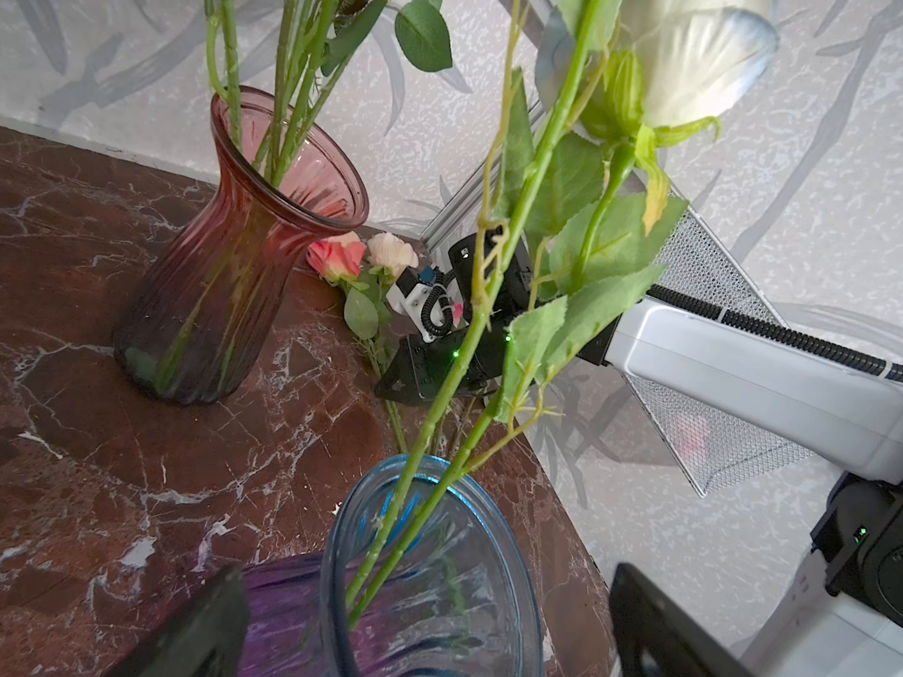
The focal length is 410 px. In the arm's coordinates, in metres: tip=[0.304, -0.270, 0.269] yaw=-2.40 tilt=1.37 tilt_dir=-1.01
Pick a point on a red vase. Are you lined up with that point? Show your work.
Red vase: pixel (201, 312)
Going straight down, the gripper lands at: (326, 631)
Offset right in the image ≈ -0.073 m
Offset up in the image ≈ 0.196 m
Image right, in the arm's axes = (cos(yaw), sin(yaw)) = (cos(-2.40), sin(-2.40)) = (-0.737, -0.675)
Image up, in the arm's axes = (-sin(yaw), cos(yaw)) = (0.675, -0.737)
Move = offset right × image right + offset up × image up = -0.073 × (-0.737, -0.675) + 0.196 × (0.675, -0.737) = (0.186, -0.095) m
Goal = tip + move = (0.304, -0.270) + (0.186, -0.095) = (0.490, -0.365) m
Distance to move = √(0.186² + (-0.095)²) = 0.209 m
Lined up (within 0.02 m)? 0.209 ≥ 0.02, so no
